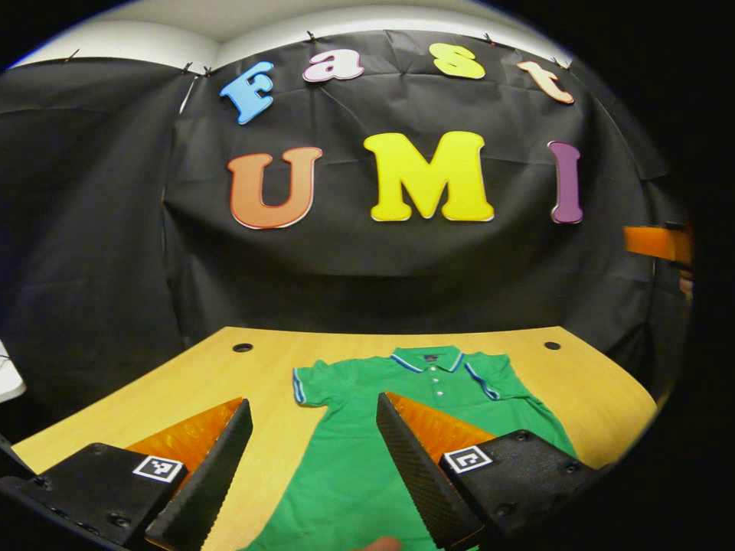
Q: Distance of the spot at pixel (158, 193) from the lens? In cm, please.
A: 51.0 centimeters
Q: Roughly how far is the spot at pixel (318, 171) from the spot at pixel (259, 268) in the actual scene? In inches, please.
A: 14.1 inches
